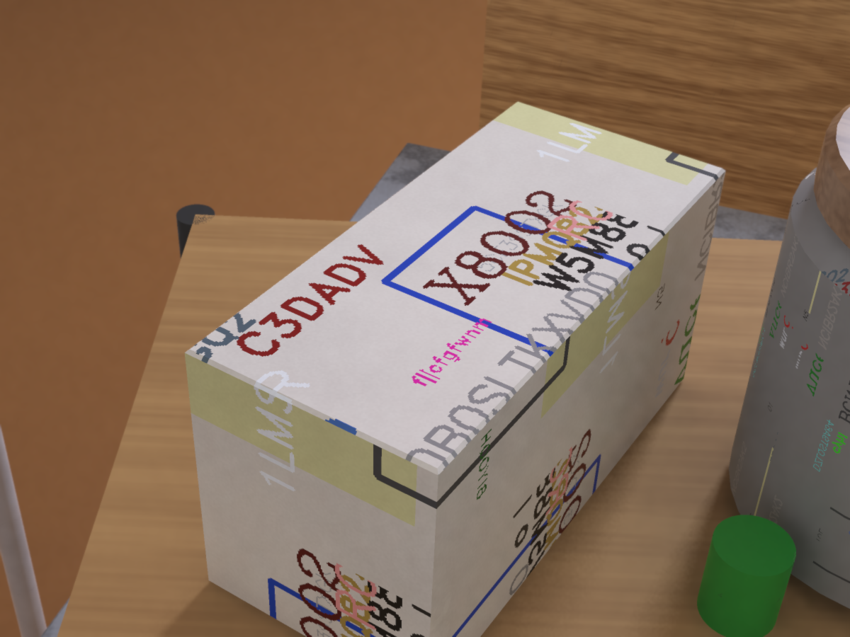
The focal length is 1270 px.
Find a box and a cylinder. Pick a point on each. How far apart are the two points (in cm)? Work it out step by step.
Box: pixel (449, 379), depth ≈ 26.0 cm
Cylinder: pixel (745, 576), depth ≈ 28.8 cm
Offset across the image ≈ 8.1 cm
Depth offset = 28.8 - 26.0 = 2.8 cm
Total distance = √(offset across the image² + depth offset²) = √(8.1² + 2.8²) = 8.6 cm
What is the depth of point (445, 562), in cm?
26.0
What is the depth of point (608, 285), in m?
0.288
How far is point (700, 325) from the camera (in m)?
0.398
